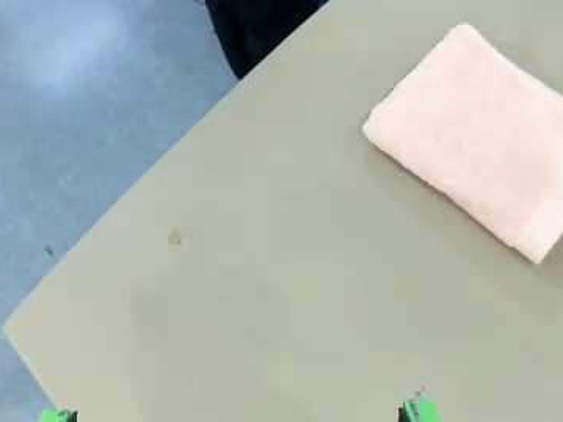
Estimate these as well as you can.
Tell me how far into the scene the towel at (493, 140) sits, measured from the camera.
It's roughly 0.609 m from the lens.
Tell me how far into the scene the spot at (380, 273) sits, measured from the camera.
It's roughly 0.632 m from the lens.
Tell me how far into the scene the spot at (243, 254) sits, measured from the camera.
It's roughly 0.669 m from the lens.
Tell me how far into the scene the spot at (524, 284) sits, measured from the camera.
It's roughly 0.597 m from the lens.
Tell me how far into the scene the spot at (494, 10) sits, measured from the camera.
It's roughly 0.739 m from the lens.
